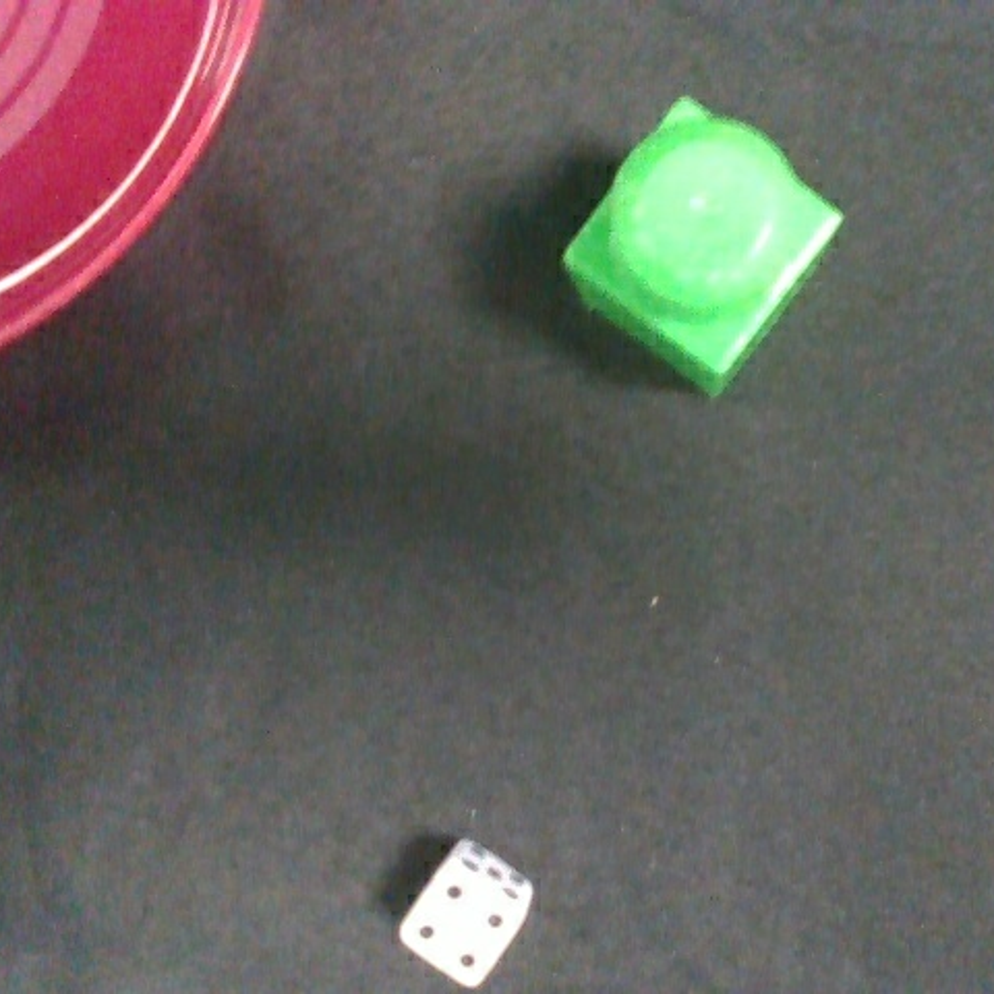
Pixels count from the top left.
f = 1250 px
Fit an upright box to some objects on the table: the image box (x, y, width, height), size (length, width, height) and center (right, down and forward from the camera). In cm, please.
- green toy block: [563, 97, 280, 299]; [3.2, 3.1, 5.9]; [3.2, -3.8, 19.6] cm
- white die: [400, 839, 134, 149]; [1.9, 1.7, 1.7]; [-0.4, 7.1, 22.3] cm

